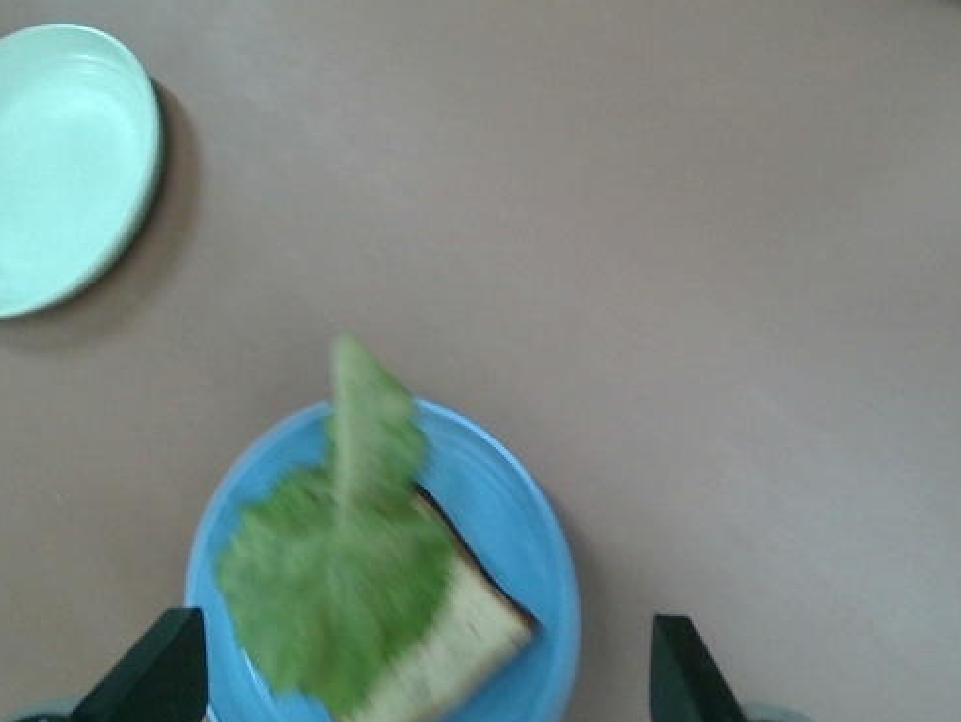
<question>Which direction, left or right, in the camera's frame, would you tell someone to slide the gripper so it sits level with the leaf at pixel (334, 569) side to side?</question>
<answer>left</answer>
<question>After the wrist spins the camera 360 degrees about its viewing axis, where does the leaf appear, left or right?</question>
<answer>left</answer>
